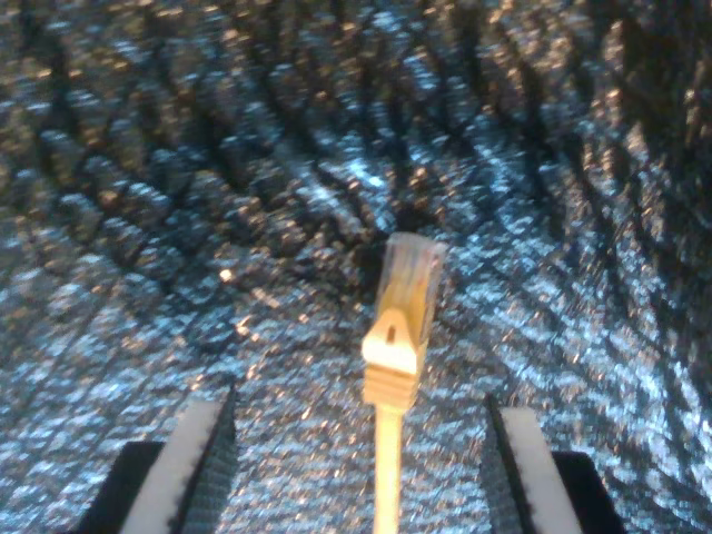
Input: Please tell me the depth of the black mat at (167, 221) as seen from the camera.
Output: I'd estimate 138 millimeters.
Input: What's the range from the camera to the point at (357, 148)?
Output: Maybe 134 millimeters.
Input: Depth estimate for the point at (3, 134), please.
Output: That's 126 millimeters.
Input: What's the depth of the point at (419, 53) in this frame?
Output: Estimated at 127 millimeters.
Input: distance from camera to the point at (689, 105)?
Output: It's about 137 millimeters away.
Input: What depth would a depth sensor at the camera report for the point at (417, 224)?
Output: Its depth is about 143 millimeters.
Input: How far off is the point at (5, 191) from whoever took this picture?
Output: Its depth is about 129 millimeters.
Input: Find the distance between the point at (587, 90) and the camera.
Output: It's roughly 133 millimeters from the lens.
